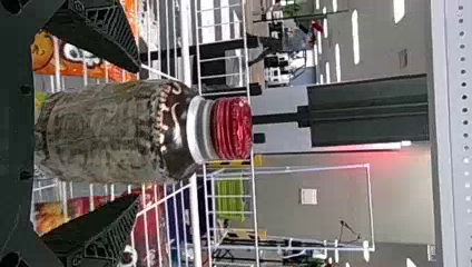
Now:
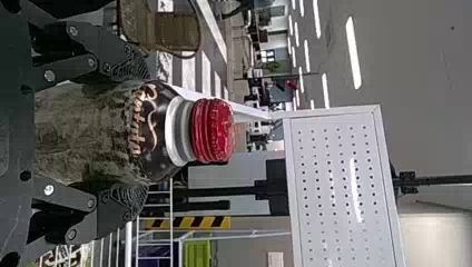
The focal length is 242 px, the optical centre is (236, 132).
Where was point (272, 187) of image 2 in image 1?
[316, 114]
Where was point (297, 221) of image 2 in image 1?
[443, 83]
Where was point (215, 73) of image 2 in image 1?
[234, 14]
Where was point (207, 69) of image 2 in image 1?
[225, 7]
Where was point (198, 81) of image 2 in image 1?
[217, 20]
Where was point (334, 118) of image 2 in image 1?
out of view
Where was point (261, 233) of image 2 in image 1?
[295, 168]
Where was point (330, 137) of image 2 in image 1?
out of view
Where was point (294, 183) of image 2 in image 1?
[440, 25]
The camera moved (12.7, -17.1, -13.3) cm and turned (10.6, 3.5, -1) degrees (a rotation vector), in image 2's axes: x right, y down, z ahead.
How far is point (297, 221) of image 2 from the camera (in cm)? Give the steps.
In image 1: (443, 83)
Lens distortion: small
With the camera's turn undone = (443, 83) rotated by (-10.6, -3.5, 1) degrees = (416, 133)
Disparity in x = 416 - 297 = 119 px
Pixels from centre = 416 - 236 = 180 px
Depth = (focal length · move right - pixels from centre · move ahead) / disparity = (242 · 12.7 - 180 · (-13.3)) / 119 = (3073.4 - (-2394)) / 119 = 5467.4 / 119 = 45.9 cm
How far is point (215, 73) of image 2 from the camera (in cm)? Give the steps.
In image 1: (234, 14)
Lens distortion: small
With the camera's turn undone = (234, 14) rotated by (-10.6, -3.5, 1) degrees = (221, 65)
Disparity in y = 65 - 73 = -8 px, too small to triangulate
Depth by eye ≈ 527.7 cm
